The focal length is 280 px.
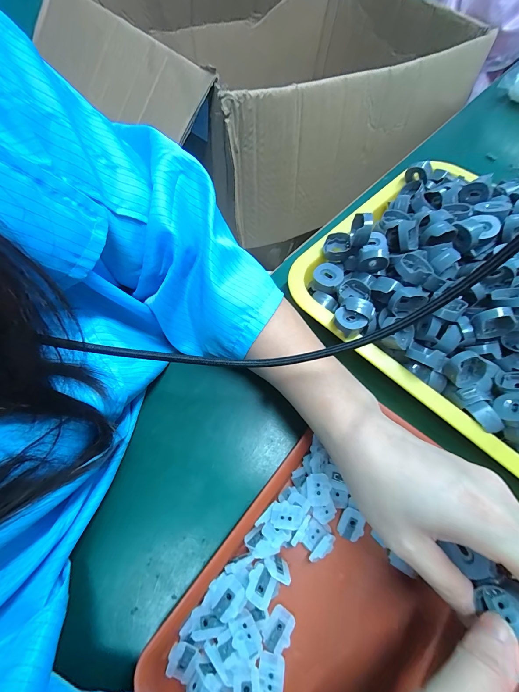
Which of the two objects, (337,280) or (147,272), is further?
(337,280)

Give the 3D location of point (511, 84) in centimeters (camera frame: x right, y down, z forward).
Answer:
(42.6, -44.2, 47.1)

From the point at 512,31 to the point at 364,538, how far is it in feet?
3.359

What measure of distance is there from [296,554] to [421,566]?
85 millimetres

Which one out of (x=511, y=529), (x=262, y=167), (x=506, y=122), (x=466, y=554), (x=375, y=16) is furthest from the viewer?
(x=375, y=16)

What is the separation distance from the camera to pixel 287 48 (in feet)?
2.525

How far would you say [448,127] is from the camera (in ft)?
1.720

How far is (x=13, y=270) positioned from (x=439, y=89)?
610mm

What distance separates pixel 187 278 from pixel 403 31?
0.802 m

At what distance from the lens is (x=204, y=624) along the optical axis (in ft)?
0.573

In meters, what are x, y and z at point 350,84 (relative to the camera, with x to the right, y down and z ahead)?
(0.115, -0.332, 0.354)

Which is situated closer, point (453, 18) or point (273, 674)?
point (273, 674)

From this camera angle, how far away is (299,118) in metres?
0.345

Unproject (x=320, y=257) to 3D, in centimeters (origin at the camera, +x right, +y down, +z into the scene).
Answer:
(6.1, -8.8, 27.6)

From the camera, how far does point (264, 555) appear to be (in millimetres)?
188

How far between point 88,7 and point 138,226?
46.3 cm

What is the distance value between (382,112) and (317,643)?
23.35 inches

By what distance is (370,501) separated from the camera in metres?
0.163

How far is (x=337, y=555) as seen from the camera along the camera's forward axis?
0.200m

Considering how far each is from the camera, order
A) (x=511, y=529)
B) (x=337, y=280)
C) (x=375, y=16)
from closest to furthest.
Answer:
(x=511, y=529), (x=337, y=280), (x=375, y=16)

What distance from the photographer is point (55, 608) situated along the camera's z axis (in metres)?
0.165

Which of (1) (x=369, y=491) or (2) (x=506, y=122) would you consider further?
(2) (x=506, y=122)

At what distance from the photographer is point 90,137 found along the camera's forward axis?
17.1 cm
